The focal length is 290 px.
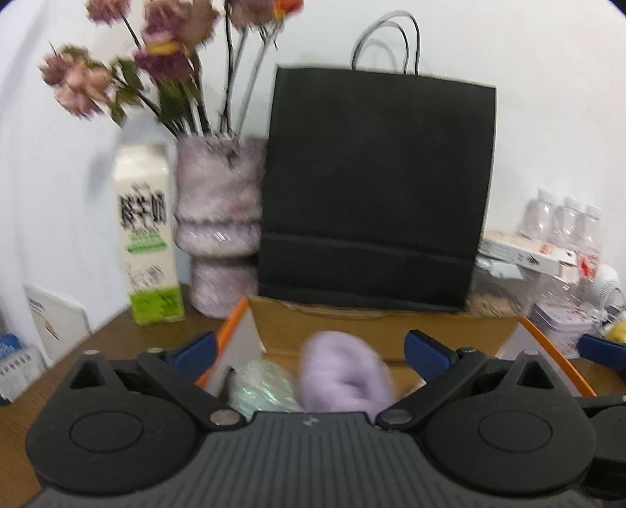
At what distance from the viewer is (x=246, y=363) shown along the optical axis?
0.263 meters

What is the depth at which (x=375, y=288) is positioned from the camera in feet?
1.087

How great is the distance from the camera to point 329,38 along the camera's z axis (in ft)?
1.116

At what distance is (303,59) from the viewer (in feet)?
1.172

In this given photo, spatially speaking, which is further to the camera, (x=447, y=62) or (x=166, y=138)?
(x=166, y=138)

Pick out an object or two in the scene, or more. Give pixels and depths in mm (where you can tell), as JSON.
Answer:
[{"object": "mottled pink-purple vase", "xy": [219, 227], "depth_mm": 332}, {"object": "brown wooden table", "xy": [117, 340], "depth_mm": 302}, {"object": "white-and-green milk carton", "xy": [147, 235], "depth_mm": 315}, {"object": "fluffy lilac rolled towel", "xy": [344, 375]}]

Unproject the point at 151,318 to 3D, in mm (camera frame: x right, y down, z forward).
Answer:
(-217, 79, 348)

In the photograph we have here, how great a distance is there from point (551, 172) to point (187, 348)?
528 millimetres

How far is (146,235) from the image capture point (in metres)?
0.315

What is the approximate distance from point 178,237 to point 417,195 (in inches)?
11.30

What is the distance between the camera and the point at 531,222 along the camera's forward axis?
1.177 feet

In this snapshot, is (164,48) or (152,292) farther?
(152,292)

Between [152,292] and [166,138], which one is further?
[166,138]

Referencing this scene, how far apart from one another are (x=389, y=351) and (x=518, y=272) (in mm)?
187

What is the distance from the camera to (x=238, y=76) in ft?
1.241

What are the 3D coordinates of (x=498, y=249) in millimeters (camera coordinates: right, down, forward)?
(229, -14, 305)

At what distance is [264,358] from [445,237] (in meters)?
0.240

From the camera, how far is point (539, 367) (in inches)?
2.73
